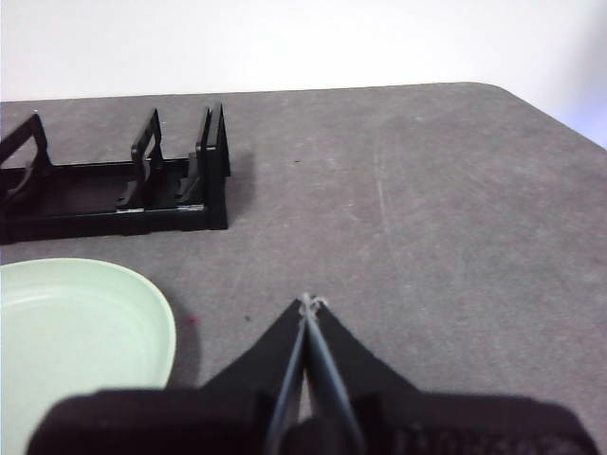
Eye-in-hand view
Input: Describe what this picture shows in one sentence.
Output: A robot gripper points out over a grey-brown tabletop, with a pale green plate and a black rack on the left side and a white background behind.
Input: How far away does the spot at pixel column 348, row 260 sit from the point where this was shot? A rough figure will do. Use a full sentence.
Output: The spot at pixel column 348, row 260 is at a depth of 34 cm.
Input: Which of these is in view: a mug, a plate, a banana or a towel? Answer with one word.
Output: Plate
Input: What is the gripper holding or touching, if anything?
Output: The gripper doesn't appear to be holding anything.
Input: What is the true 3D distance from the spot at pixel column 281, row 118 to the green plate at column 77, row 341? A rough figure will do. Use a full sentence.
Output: In the real scene, the spot at pixel column 281, row 118 and the green plate at column 77, row 341 are separated by 43 cm, point to point.
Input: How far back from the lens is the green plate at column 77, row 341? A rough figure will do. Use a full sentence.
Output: The depth at the green plate at column 77, row 341 is 28 cm.
